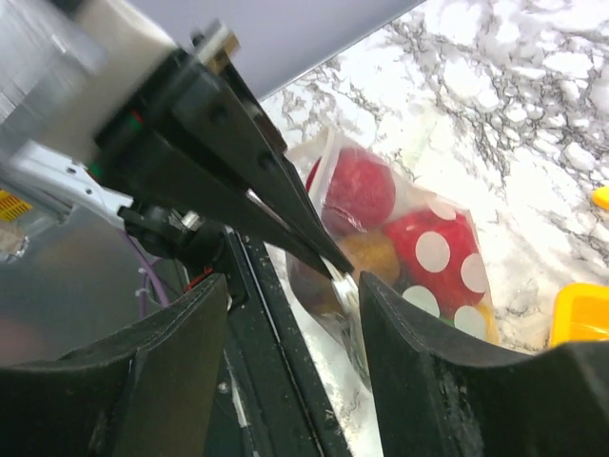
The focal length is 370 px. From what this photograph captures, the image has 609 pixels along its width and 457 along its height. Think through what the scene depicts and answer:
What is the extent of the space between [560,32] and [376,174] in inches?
16.87

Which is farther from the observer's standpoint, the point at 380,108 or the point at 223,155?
the point at 380,108

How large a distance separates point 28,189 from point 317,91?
503mm

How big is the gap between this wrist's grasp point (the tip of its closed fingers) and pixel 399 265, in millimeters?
127

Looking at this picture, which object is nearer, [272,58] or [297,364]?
[297,364]

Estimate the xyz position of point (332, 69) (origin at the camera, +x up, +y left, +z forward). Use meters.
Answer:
(0.270, -0.043, 0.622)

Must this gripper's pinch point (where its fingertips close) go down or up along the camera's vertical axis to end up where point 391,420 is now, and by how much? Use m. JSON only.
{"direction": "down", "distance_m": 0.028}

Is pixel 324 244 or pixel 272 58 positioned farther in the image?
pixel 272 58

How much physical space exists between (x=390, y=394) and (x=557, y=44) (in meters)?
0.58

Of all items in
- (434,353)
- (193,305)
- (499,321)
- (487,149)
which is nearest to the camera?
(434,353)

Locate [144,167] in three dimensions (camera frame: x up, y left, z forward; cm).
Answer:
(2.3, 6.0, 13.6)

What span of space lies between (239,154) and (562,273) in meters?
0.35

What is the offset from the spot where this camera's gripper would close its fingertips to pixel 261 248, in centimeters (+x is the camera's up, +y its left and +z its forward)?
(-0.5, 5.6, 35.6)

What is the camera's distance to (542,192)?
40.5 centimetres

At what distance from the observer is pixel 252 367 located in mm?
427

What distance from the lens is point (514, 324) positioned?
0.35 meters

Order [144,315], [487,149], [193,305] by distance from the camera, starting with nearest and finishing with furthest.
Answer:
[193,305]
[487,149]
[144,315]

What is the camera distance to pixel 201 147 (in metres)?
0.15

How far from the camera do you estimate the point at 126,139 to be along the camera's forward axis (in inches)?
5.37

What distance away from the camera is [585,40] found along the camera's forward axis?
477 mm

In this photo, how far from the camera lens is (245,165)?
0.16m

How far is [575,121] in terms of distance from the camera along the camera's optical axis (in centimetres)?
43.0

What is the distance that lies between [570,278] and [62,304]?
0.68 meters

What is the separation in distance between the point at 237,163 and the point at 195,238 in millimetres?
335

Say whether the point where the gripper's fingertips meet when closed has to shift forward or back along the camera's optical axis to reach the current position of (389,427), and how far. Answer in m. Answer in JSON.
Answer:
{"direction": "back", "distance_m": 0.055}

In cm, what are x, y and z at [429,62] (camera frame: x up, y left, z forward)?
(25.1, -18.3, 55.3)

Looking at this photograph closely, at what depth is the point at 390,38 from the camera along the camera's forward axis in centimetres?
60.9
